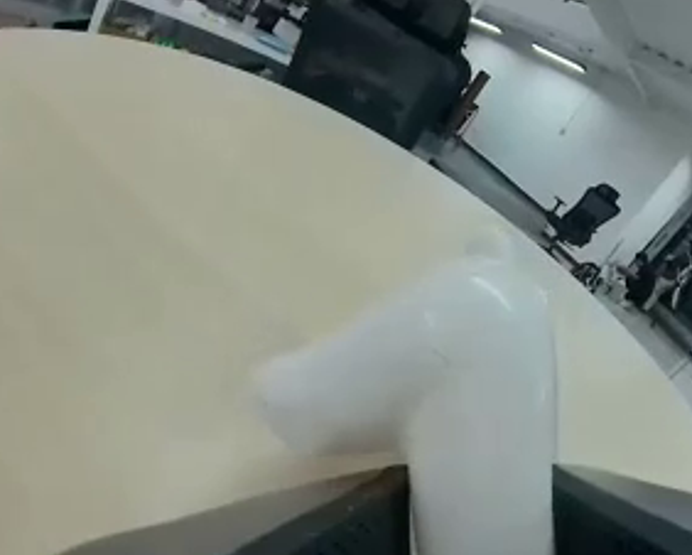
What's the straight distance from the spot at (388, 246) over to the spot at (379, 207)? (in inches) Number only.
3.4
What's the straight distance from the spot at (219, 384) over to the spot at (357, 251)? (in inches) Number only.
7.5
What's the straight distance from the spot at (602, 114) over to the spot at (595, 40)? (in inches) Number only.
40.2
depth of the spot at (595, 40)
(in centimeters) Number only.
363.7
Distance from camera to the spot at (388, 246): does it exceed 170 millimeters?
yes
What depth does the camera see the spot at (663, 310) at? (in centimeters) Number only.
441.6
